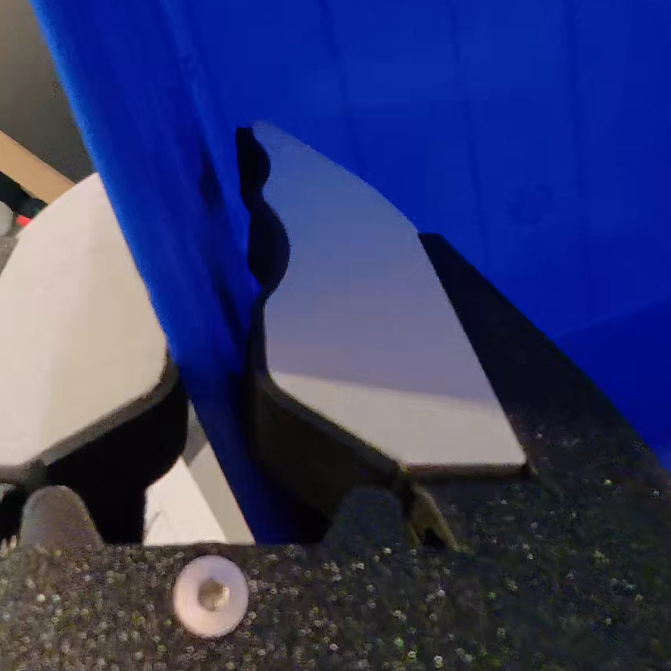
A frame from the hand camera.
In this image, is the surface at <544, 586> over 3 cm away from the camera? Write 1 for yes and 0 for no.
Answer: 1
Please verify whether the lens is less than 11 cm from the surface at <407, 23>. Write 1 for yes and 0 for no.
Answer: 0
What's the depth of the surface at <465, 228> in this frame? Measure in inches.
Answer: 7.9
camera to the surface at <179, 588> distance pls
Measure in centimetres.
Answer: 5.6
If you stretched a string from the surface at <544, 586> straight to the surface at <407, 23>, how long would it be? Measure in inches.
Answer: 5.6
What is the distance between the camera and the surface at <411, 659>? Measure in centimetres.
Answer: 5.6
